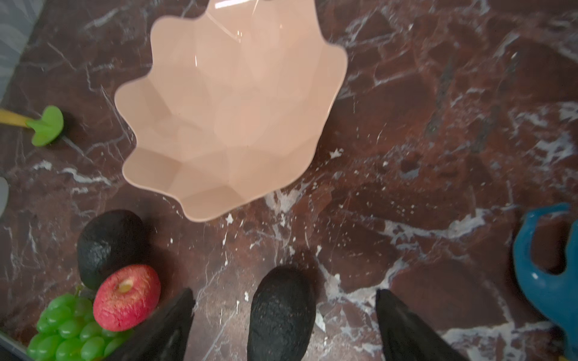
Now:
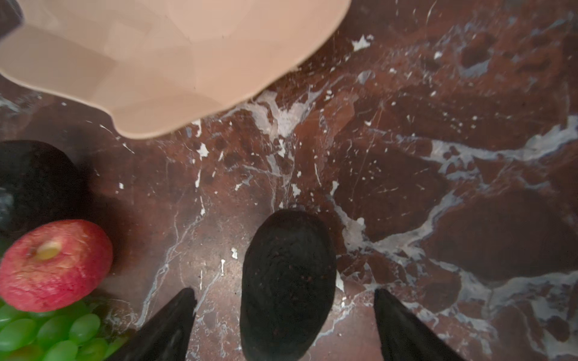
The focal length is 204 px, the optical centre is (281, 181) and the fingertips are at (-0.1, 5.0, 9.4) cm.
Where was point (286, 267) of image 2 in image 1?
[277, 307]
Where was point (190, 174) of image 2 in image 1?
[219, 234]
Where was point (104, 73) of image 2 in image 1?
[175, 172]
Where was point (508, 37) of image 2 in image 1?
[430, 155]
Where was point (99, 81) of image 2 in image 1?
[173, 178]
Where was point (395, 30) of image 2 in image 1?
[357, 147]
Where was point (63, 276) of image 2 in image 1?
[133, 304]
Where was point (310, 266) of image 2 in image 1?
[294, 307]
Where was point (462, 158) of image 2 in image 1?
[406, 234]
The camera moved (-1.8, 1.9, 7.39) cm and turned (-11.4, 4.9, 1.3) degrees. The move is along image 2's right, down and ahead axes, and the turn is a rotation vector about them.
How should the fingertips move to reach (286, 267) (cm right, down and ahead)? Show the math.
Match in image 1: (277, 307)
Lens distortion: small
Without the rotation = (277, 307) rotated by (11.4, -4.9, -1.3) degrees = (263, 257)
Shift in x = 263 − 286 = -23 px
Pixels from centre = 263 − 281 = -18 px
Depth = (focal length × move right − pixels from centre × move ahead) ÷ shift = (204 × (-1.8) − (-18) × 7.39) ÷ (-23) = (-367.2 − (-133.02)) ÷ (-23) = -234.18 ÷ (-23) = 10.2 cm
Right of the camera ≈ 0.3 cm
Down from the camera ≈ 4.0 cm
Offset = (right, down, depth) − fingertips = (0.3, 4.0, 10.2) − (-0.1, 5.0, 9.4) = (0.4, -1.0, 0.8) cm
Is that point where the fingertips would close? maybe
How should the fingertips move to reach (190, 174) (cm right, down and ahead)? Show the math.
Match in image 1: (219, 234)
Lens distortion: small, but non-square pixels can throw off triangulation
Depth ≈ 17.0 cm
Right of the camera = (x − centre x) × depth ÷ focal length = (190 − 281) × 17.0 ÷ 204 = -7.6 cm
Down from the camera = (y − centre y) × depth ÷ focal length = (174 − 181) × 17.0 ÷ 204 = -0.6 cm
Offset = (right, down, depth) − fingertips = (-7.6, -0.6, 17.0) − (-0.1, 5.0, 9.4) = (-7.5, -5.6, 7.6) cm
Is that point where the fingertips would close? no
